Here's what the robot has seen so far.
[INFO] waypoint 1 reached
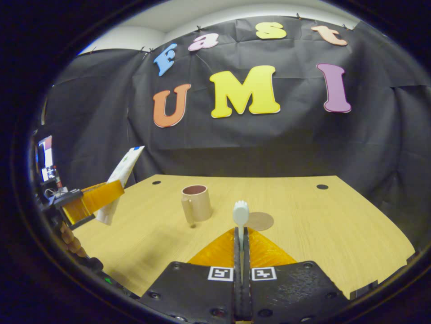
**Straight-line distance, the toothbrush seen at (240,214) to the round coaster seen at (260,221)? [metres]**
0.284 m

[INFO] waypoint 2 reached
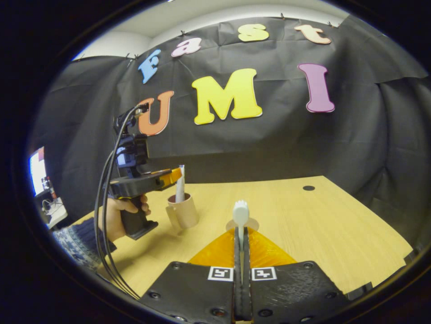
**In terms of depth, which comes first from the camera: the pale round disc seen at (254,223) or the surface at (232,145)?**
The pale round disc seen at (254,223)

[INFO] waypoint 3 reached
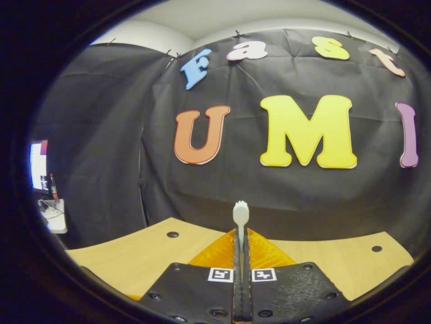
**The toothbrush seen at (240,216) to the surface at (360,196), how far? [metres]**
0.523 m

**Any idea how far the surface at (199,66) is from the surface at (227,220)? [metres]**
1.063 m

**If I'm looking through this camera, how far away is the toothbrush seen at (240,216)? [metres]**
0.126 m

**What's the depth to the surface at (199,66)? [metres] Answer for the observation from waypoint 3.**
0.769 m

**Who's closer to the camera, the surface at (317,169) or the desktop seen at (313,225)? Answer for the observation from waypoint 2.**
The desktop seen at (313,225)

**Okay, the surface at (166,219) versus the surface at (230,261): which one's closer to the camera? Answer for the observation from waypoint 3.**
The surface at (230,261)

